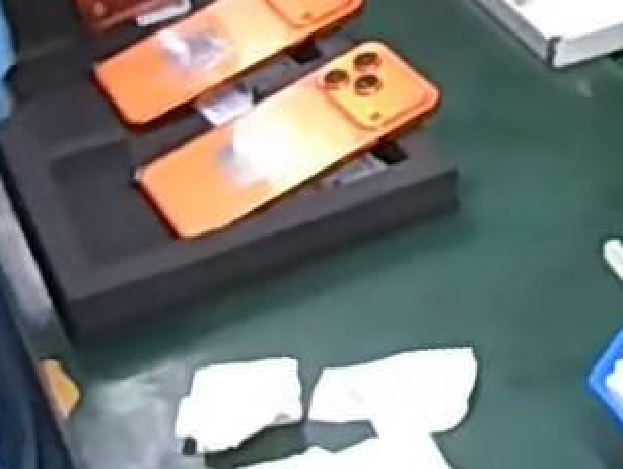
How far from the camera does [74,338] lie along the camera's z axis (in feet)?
2.309

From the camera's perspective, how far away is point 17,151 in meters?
0.791

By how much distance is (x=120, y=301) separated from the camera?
711 mm

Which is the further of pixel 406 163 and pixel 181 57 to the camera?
pixel 181 57

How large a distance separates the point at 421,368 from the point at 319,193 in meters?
0.130

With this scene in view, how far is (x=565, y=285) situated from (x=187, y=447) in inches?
8.28

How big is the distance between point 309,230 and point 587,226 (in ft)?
0.479

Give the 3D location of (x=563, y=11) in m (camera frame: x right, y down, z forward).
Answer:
(0.154, -0.136, 0.874)

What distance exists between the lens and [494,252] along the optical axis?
0.734 m

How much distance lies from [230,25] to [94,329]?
0.257 metres

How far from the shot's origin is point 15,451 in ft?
3.060

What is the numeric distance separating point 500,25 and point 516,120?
8.4cm

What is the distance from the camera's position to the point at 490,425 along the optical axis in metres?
0.645

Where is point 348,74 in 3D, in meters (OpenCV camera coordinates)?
(0.020, -0.092, 0.805)

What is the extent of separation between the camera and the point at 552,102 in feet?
2.692

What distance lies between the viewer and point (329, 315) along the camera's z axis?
2.319ft

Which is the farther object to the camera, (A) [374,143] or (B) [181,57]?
(B) [181,57]

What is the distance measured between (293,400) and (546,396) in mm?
119

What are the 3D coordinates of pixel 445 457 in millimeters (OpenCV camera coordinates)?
(60, 101, 629)

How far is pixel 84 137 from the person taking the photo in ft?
2.646
